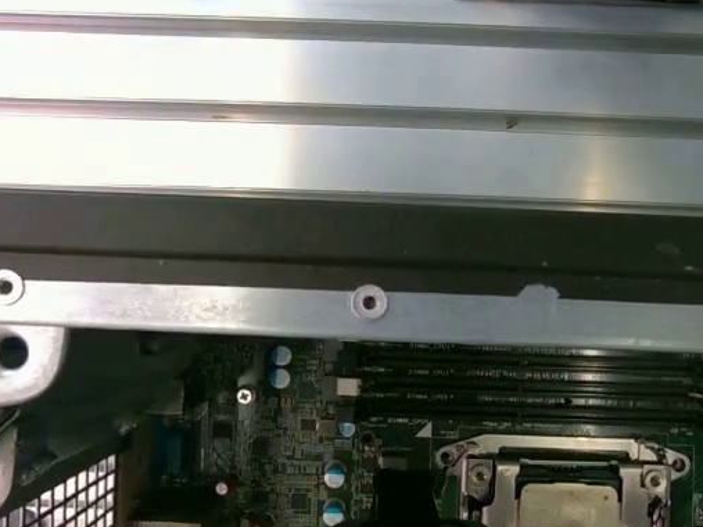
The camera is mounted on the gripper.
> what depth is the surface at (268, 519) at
21.6 cm
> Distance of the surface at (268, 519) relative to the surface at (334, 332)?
17.2 cm
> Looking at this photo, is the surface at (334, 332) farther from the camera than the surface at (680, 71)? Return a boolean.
false
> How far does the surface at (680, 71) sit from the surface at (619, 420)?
16.3 cm
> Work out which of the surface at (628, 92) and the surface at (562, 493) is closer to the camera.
the surface at (562, 493)
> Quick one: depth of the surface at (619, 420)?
21.3 cm
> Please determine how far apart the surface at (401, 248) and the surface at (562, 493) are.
17.7 cm
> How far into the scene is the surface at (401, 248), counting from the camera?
7.4 cm
